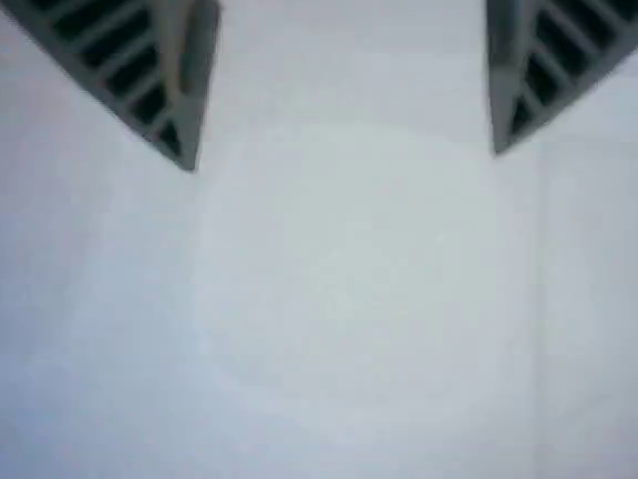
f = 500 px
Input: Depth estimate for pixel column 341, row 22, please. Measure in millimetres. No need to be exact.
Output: Pixel column 341, row 22 sits about 167 mm away.
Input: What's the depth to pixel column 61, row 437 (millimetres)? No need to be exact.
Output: Its depth is about 228 mm.
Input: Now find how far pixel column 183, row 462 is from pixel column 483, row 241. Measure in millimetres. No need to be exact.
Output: Approximately 168 mm.
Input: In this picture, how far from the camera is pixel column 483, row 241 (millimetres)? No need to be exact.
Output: Somewhere near 195 mm.
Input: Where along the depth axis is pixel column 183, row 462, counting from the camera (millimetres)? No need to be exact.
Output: The camera is 234 mm from pixel column 183, row 462.
